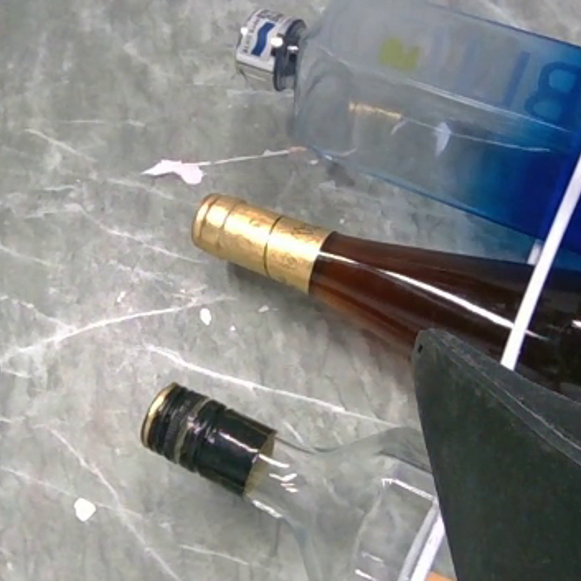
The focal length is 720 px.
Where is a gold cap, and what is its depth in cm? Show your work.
Location: (246, 235)
Edges: (246, 267), (268, 210)
Apparent size = √((268 - 246)² + (267 - 210)²) = 61 px
True size ≈ 2.7 cm
Distance = focal length · true size / apparent size = 720 · 2.7 / 61 = 31.9 cm
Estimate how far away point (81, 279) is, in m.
0.375
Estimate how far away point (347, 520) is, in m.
0.238
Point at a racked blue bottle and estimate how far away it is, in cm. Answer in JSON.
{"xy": [444, 99], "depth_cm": 28.5}
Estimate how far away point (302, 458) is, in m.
0.265
